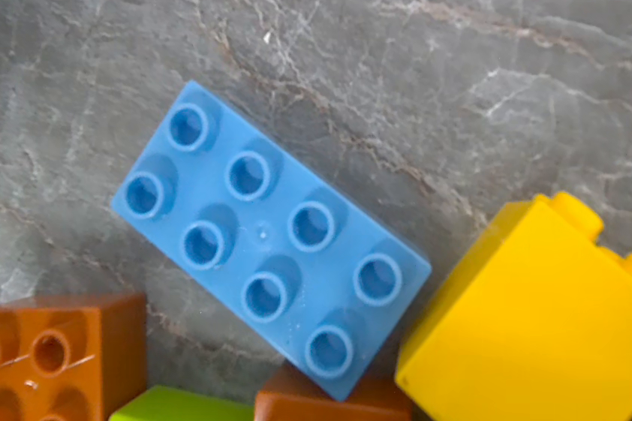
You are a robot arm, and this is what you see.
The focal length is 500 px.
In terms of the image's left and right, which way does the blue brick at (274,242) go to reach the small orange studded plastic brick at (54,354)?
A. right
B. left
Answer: B
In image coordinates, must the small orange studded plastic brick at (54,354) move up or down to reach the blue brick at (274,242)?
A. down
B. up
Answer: B
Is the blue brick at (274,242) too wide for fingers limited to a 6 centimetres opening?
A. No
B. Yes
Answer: A
